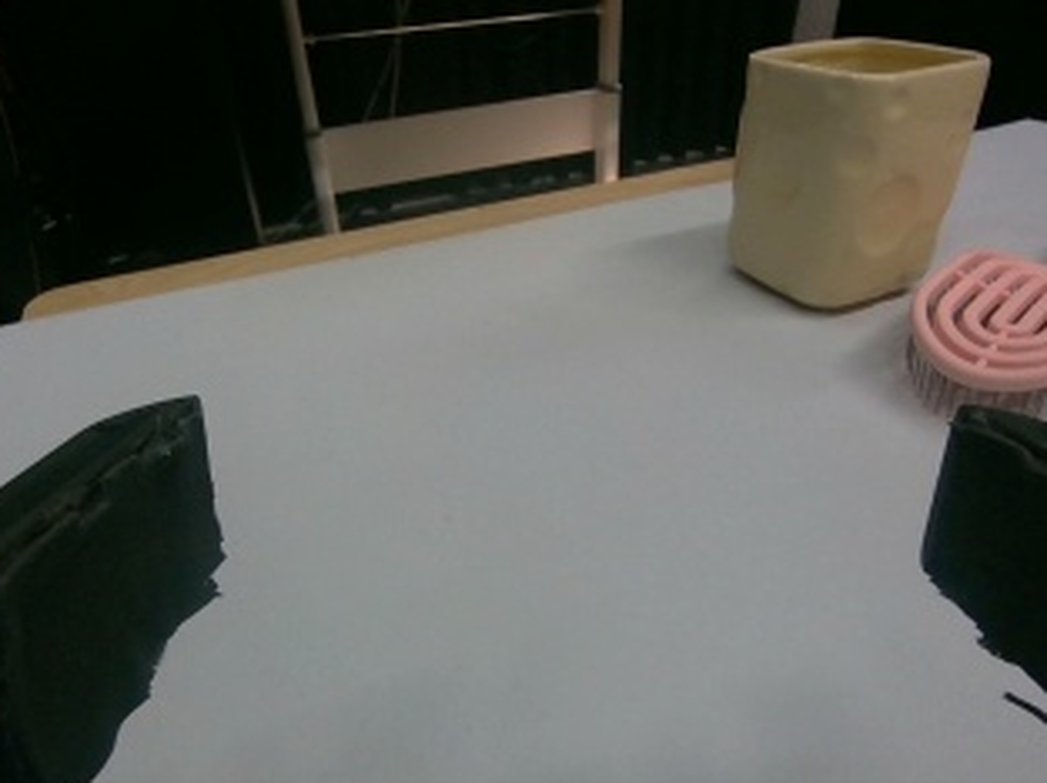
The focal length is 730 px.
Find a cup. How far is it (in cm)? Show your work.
Location: (858, 105)
Endpoints: (738, 157), (953, 186)
Apparent span = sqrt((953 - 738)^2 + (186 - 157)^2) = 217 px
Actual span: about 9.8 cm
Distance = focal length * actual span / apparent span = 730 * 9.8 / 217 = 33.0 cm
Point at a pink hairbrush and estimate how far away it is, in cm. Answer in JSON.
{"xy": [1021, 326], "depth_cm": 28.2}
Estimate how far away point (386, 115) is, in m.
1.90
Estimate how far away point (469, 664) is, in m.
0.20
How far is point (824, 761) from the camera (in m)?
0.17
